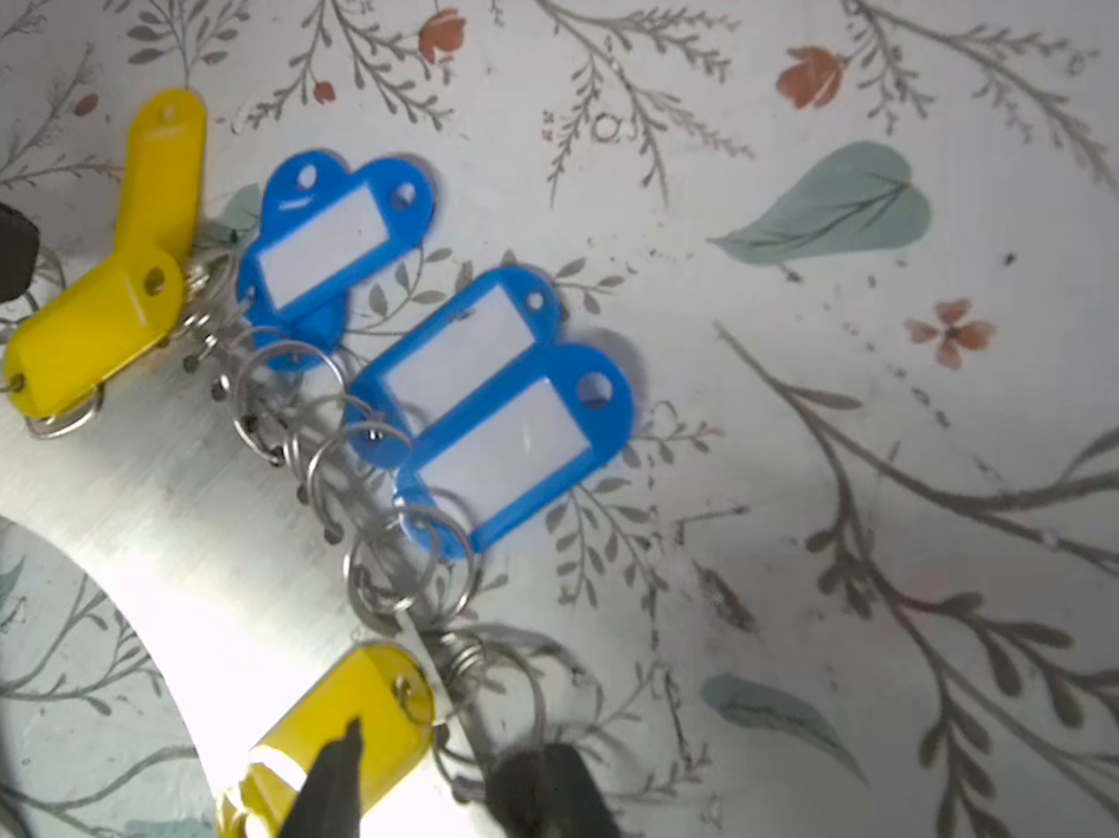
Query: distance from camera to the yellow key tag seen at (374, 688)? Roughly is fine.
Result: roughly 14 cm
Query: Is the blue key tag seen at (540, 426) small enough across to fit a 6 cm opening?
Result: yes
Query: The blue key tag seen at (540, 426) length? Roughly is fine.
Result: roughly 4 cm
